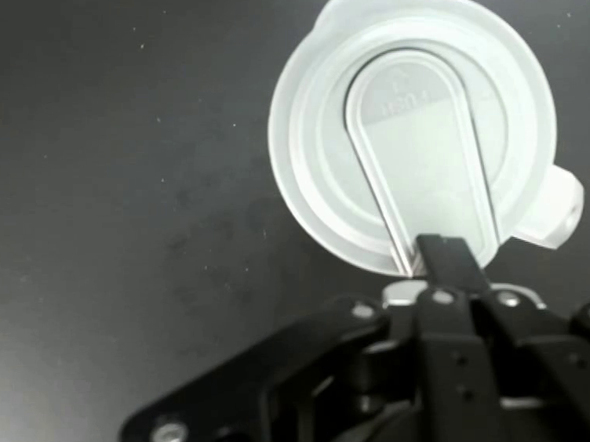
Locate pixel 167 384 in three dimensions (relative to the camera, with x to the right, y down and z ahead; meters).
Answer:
(-0.093, 0.121, 0.436)

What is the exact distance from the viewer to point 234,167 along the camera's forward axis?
41.6 cm

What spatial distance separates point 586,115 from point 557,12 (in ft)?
0.244

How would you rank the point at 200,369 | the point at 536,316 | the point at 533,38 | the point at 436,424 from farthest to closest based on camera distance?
1. the point at 200,369
2. the point at 533,38
3. the point at 536,316
4. the point at 436,424

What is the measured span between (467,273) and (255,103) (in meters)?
0.294

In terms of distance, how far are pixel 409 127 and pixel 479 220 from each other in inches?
1.43

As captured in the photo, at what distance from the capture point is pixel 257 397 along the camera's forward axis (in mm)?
95

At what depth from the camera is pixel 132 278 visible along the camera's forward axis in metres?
0.430

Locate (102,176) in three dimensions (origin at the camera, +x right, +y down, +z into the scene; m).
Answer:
(-0.137, -0.032, 0.425)

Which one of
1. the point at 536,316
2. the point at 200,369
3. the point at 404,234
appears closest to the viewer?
the point at 536,316

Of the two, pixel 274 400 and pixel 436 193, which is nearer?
pixel 274 400

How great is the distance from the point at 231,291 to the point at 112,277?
0.285 ft

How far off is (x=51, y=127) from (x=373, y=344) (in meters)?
0.372

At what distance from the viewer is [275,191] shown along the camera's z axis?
415 mm

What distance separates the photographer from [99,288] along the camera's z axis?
1.421 ft

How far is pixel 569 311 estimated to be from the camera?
0.403 meters

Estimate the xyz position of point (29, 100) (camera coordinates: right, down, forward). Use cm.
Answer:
(-18.8, -8.6, 42.5)

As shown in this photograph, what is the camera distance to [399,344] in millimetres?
121

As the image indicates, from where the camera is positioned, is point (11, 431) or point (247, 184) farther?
point (11, 431)

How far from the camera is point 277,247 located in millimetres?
418

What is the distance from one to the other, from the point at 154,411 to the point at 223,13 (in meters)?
0.360

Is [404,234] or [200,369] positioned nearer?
[404,234]

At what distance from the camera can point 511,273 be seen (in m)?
0.405
